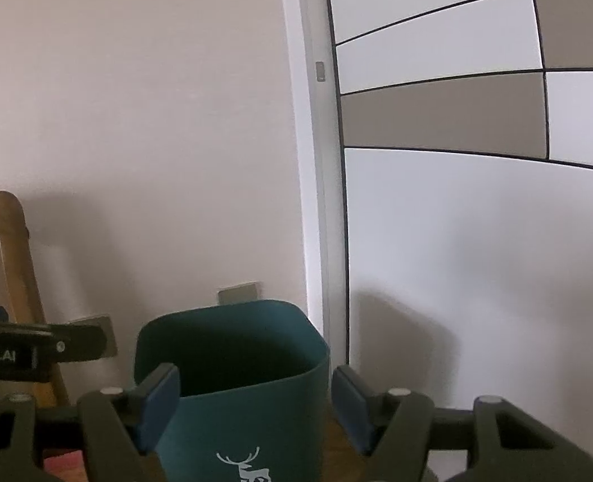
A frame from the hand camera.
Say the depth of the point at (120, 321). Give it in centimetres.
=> Approx. 63.0 cm
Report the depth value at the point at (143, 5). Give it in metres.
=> Approx. 0.557 m
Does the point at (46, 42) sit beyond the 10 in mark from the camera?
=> Yes
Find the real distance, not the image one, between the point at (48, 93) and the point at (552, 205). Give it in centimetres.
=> Approx. 68.7 cm
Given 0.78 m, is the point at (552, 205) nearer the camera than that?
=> Yes
